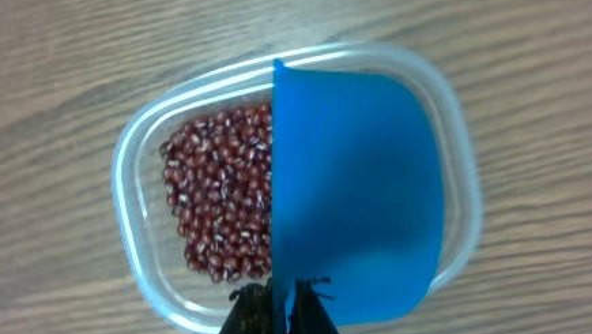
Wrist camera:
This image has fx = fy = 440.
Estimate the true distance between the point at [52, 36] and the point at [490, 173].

About 11.0 in apart.

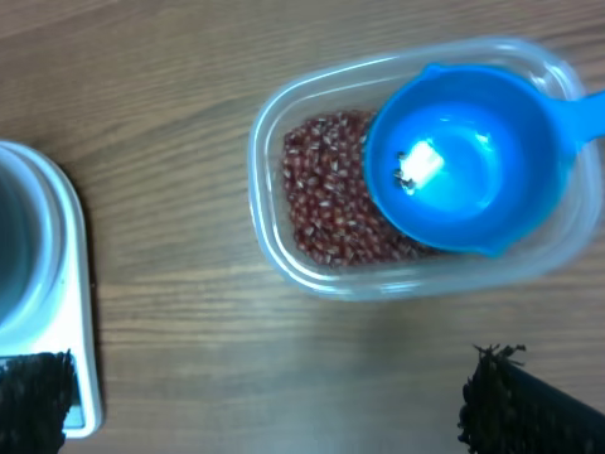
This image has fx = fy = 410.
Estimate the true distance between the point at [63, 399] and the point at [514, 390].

About 3.7 in apart.

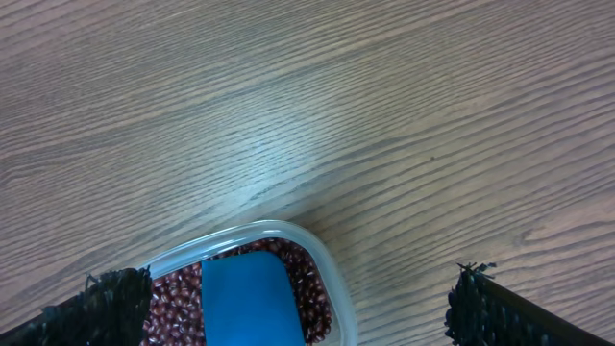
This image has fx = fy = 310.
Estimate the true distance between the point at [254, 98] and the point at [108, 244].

About 6.9 in apart.

